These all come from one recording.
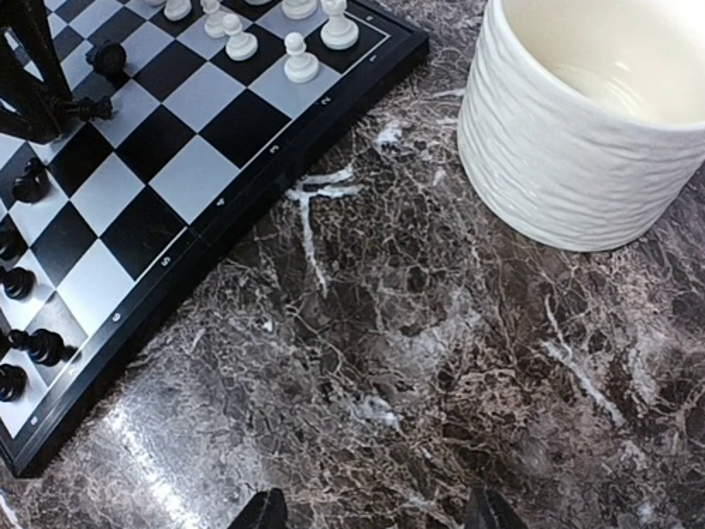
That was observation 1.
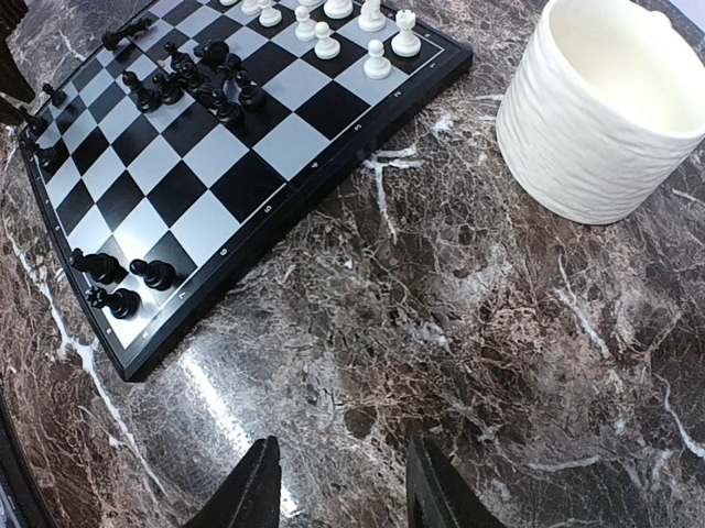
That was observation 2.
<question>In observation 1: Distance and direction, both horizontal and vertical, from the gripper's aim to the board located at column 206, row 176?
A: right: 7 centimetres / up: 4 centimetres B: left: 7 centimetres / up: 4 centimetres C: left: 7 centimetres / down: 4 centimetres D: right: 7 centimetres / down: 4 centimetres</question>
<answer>B</answer>
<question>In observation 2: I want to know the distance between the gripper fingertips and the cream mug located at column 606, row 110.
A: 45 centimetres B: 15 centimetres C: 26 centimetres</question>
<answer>B</answer>
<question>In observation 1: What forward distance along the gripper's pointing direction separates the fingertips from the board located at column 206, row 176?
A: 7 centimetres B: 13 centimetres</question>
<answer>B</answer>
